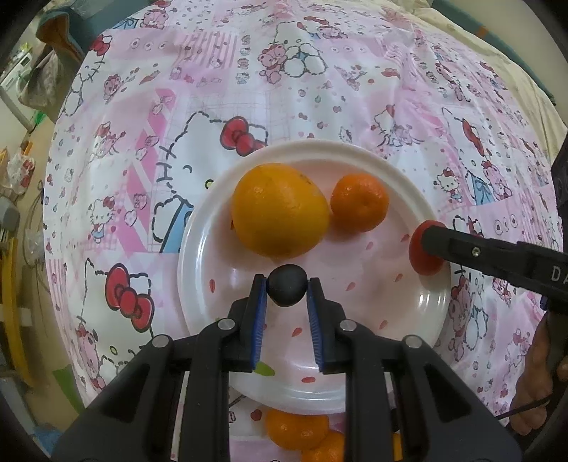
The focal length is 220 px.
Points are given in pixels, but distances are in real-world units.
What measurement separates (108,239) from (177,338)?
0.288 ft

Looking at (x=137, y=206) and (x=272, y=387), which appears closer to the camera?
(x=272, y=387)

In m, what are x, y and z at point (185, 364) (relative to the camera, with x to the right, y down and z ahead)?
(-0.036, 0.049, 0.062)

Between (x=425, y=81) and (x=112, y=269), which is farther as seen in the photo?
(x=425, y=81)

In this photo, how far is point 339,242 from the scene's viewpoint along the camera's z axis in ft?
0.540

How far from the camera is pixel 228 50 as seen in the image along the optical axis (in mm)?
214

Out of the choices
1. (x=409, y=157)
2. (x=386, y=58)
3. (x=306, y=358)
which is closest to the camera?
(x=306, y=358)

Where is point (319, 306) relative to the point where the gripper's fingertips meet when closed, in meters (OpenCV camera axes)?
(0.015, 0.000, -0.039)

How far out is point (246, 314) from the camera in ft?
0.279

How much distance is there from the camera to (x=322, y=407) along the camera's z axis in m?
0.103

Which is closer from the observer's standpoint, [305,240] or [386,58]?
[305,240]

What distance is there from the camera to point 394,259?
0.162 meters

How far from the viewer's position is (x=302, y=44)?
19.4 cm

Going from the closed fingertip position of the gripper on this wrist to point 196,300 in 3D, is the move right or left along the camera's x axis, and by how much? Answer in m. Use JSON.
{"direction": "left", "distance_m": 0.056}

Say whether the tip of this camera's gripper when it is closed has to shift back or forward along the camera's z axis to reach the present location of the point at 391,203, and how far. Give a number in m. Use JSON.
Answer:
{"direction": "forward", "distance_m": 0.036}

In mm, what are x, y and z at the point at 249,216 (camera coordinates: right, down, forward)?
(-20, -6, 120)

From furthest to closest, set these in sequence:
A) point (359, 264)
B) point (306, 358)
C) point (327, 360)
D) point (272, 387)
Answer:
point (359, 264) > point (306, 358) > point (272, 387) > point (327, 360)

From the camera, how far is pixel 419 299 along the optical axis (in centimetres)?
14.3

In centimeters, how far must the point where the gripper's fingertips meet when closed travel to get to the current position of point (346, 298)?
5.4

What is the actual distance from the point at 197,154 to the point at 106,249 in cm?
10.8

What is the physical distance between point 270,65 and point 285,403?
319 mm

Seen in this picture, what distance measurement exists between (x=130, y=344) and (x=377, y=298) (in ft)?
0.609

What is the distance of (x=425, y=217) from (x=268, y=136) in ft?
0.496

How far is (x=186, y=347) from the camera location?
6.7 cm

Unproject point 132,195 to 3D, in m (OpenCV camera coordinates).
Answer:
(-0.119, -0.025, 0.139)

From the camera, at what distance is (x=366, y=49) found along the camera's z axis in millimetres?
241

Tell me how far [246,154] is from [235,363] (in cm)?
15.7
